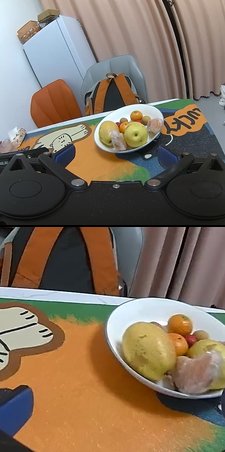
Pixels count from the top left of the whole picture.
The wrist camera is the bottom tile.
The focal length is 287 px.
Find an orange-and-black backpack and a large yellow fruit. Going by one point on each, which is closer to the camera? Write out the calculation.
Orange-and-black backpack: pixel (55, 251), depth ≈ 67.8 cm
Large yellow fruit: pixel (147, 350), depth ≈ 32.6 cm
Comparison: 32.6 < 67.8
Answer: large yellow fruit
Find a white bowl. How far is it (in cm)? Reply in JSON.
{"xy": [116, 316], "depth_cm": 40.0}
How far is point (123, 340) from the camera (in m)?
0.35
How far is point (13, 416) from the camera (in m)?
0.11
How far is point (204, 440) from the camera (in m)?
0.30
